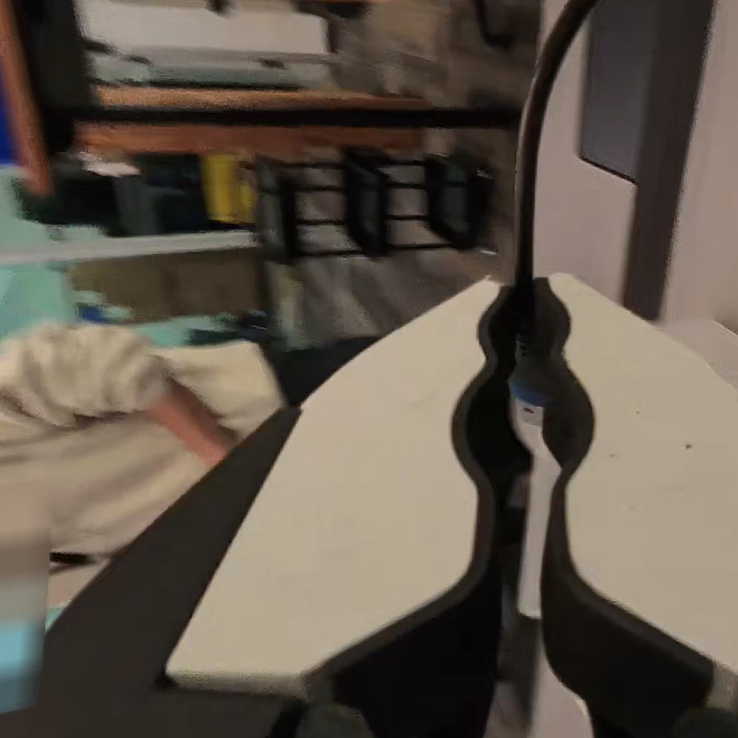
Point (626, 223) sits 44 cm from the camera.
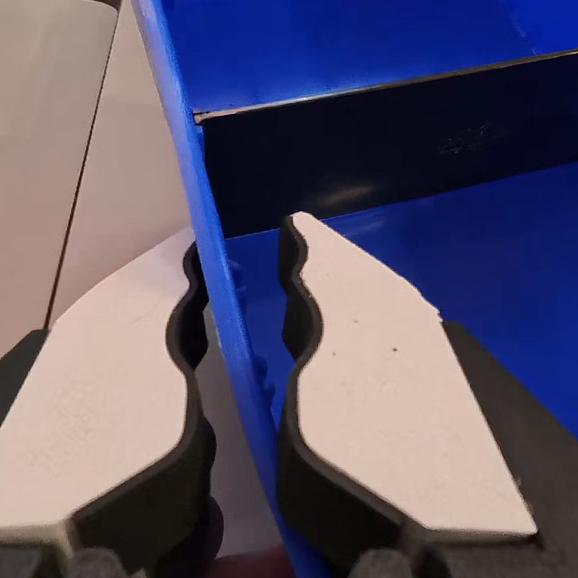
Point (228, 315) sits 10 cm from the camera.
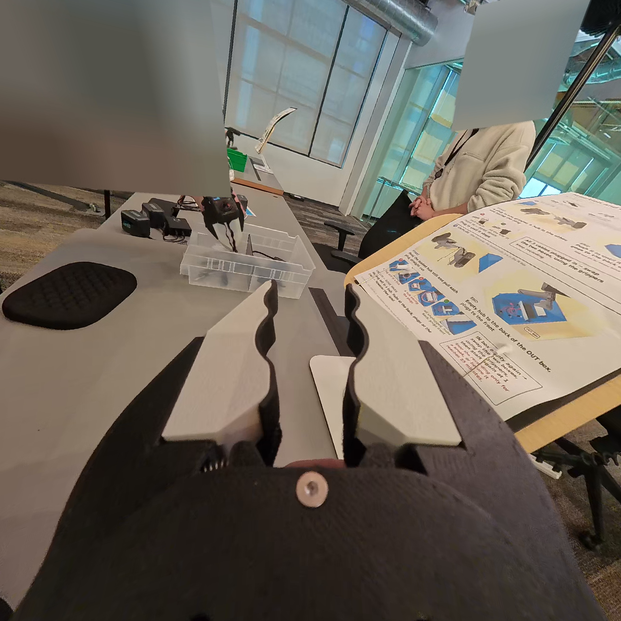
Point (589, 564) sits 110 cm from the camera.
